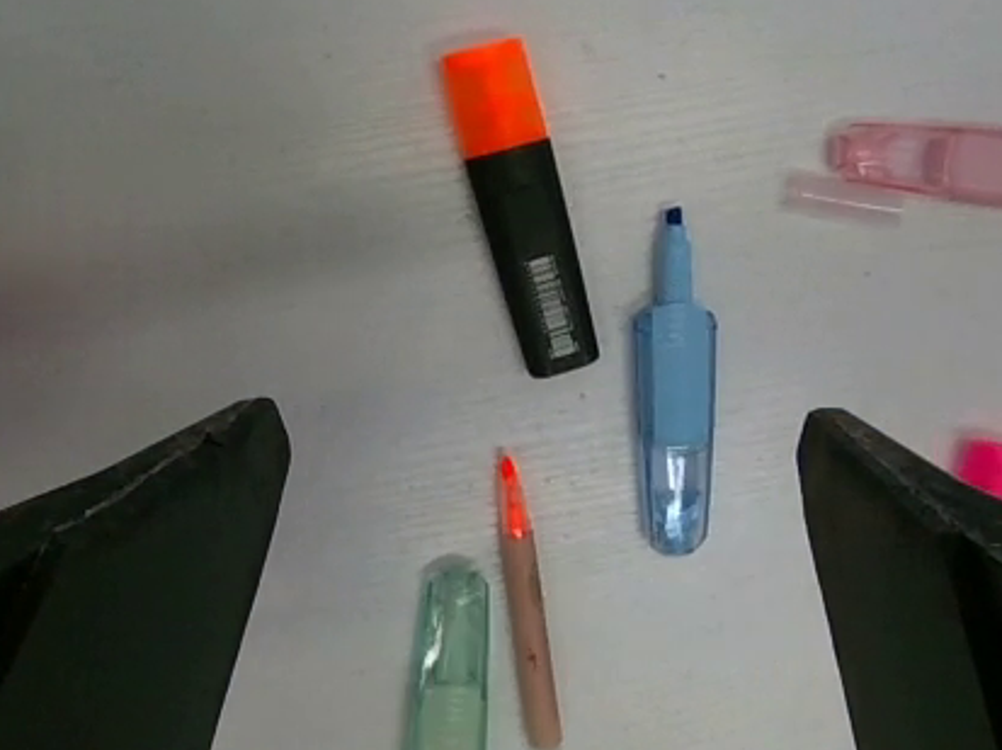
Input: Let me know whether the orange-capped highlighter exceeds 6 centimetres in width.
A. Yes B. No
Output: B.
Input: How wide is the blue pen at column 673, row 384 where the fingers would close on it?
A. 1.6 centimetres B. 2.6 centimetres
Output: B.
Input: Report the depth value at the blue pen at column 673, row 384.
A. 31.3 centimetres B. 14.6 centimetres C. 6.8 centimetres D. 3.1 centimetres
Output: A.
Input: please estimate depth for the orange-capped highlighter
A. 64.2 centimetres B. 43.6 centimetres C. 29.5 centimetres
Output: C.
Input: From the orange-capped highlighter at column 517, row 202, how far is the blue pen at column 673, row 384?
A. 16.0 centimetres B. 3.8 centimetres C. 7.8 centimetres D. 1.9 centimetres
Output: C.
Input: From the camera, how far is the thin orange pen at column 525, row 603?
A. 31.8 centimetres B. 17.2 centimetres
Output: A.
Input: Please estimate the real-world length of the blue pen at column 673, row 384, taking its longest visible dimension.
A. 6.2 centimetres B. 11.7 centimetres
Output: B.
